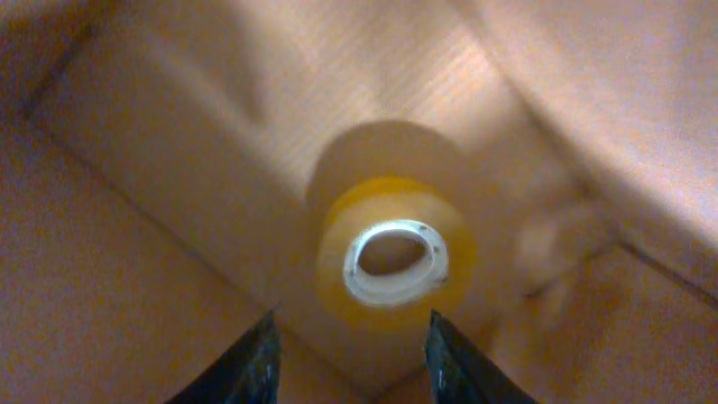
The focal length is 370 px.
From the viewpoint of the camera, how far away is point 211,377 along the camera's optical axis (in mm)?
63

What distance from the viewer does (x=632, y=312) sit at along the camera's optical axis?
0.122m

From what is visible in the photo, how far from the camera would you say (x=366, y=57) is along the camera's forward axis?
121 mm

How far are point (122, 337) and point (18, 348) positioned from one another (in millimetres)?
24

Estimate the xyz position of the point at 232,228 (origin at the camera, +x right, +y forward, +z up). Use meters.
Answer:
(-0.048, 0.142, -0.011)

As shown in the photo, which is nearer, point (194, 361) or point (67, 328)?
point (67, 328)

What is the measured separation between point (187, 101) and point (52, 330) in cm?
7.8

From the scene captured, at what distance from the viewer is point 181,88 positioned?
0.405 ft

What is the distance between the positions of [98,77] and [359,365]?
155 millimetres

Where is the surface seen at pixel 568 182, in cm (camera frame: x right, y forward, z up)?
(8.1, 13.8, 0.7)

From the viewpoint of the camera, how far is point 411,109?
127 millimetres

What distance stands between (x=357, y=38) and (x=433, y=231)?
0.237 feet

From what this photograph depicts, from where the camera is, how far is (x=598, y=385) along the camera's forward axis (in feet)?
0.375

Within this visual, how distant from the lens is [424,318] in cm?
15.0

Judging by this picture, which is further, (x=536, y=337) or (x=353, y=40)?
(x=536, y=337)

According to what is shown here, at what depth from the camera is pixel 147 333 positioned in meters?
0.113

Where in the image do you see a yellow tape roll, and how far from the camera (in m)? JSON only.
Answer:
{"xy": [387, 305], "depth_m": 0.147}
